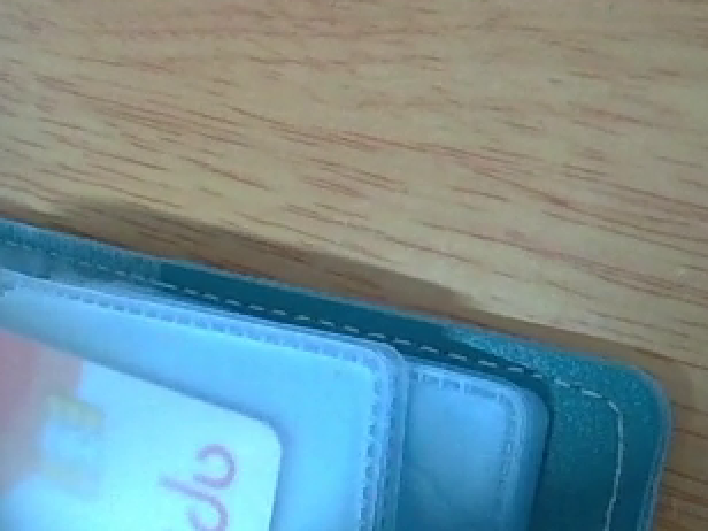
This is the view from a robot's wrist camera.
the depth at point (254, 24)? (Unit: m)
Roughly 0.101 m from the viewpoint.
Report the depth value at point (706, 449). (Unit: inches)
3.2 in from the camera.
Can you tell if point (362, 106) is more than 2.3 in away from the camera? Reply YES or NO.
YES
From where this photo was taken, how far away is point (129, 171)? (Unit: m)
About 0.112 m from the camera.
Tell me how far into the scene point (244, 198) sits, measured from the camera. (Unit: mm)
I'd estimate 104 mm.
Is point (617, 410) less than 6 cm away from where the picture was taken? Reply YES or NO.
NO
